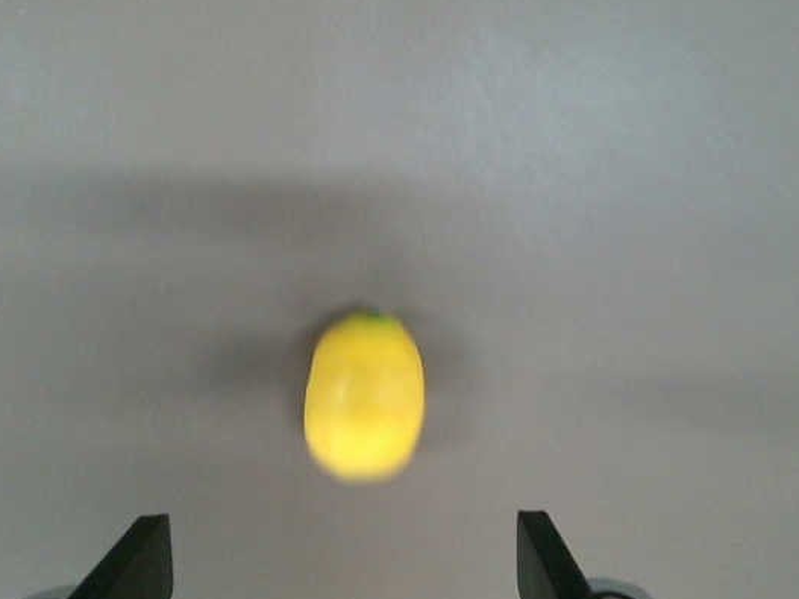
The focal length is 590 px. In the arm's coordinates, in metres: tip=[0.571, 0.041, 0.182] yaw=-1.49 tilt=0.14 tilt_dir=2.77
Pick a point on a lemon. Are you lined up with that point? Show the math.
Lemon: at (366, 398)
Spot straight below the gripper: (372, 376)
Error right in the picture ~ -0.003 m
Error up in the picture ~ -0.010 m
Picture right, in the arm's axes = (cos(yaw), sin(yaw)) = (cos(-1.49), sin(-1.49)) = (0.081, -0.997)
Picture up, in the arm's axes = (-sin(yaw), cos(yaw)) = (0.997, 0.081)
Move = error right * picture right + error up * picture up = -0.003 * (0.081, -0.997) + (-0.010) * (0.997, 0.081) = (-0.010, 0.002) m
New position = tip + move = (0.571, 0.041) + (-0.010, 0.002) = (0.561, 0.043) m
Length of the move = sqrt((-0.010)**2 + 0.002**2) = 0.010 m
Lined up (within 0.02 m)? 0.010 < 0.02, so yes
